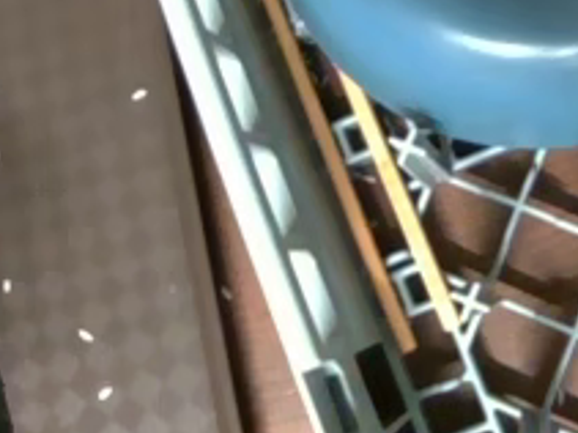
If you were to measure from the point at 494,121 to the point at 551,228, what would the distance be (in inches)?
3.42

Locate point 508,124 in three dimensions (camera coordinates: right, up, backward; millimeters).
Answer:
(73, 30, -287)

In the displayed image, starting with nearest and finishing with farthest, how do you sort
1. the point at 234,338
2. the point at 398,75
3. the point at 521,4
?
the point at 521,4 < the point at 398,75 < the point at 234,338

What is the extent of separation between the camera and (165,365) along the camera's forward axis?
40.6 centimetres

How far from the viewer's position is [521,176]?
0.360 metres

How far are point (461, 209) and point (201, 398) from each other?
5.43 inches

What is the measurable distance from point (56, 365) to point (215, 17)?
18.2cm

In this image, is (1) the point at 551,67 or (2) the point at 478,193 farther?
(2) the point at 478,193

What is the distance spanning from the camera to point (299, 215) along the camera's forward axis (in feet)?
1.072

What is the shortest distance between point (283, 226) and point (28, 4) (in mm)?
207

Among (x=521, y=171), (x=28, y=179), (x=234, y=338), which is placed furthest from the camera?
(x=28, y=179)

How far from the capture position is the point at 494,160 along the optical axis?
0.363m

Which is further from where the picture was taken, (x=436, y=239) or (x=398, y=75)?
(x=436, y=239)

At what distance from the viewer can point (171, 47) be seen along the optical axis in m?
0.416

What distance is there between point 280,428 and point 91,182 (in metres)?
0.139

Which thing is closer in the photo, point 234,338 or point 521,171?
point 521,171

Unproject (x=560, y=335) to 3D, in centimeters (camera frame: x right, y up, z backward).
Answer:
(10.9, -4.8, -35.4)

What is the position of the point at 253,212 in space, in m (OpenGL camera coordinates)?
(-0.010, 0.002, -0.295)

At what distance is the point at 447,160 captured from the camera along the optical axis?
363 millimetres

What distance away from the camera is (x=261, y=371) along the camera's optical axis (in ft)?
1.297

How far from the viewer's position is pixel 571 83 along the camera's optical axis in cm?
26.7

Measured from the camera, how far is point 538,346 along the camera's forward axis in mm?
357

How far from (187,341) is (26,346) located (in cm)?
7.6
